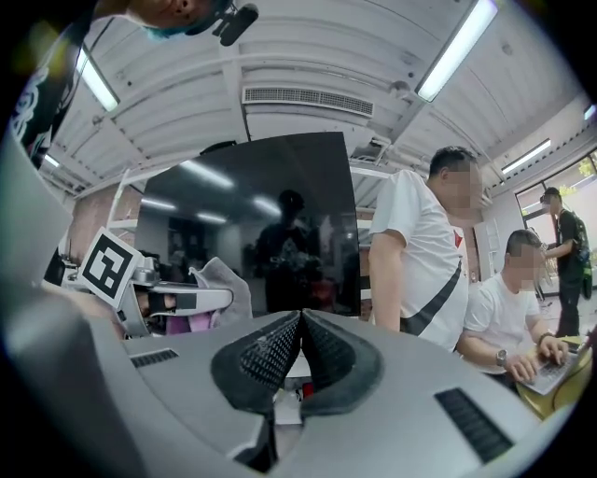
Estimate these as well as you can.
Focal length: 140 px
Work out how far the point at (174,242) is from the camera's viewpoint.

53.5 centimeters

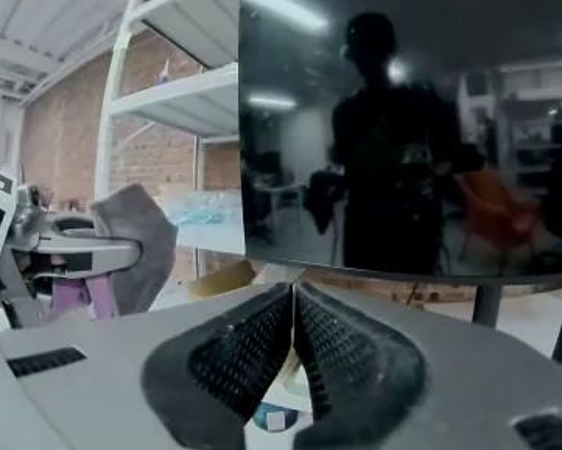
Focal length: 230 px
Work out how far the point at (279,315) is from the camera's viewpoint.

10.6 centimeters

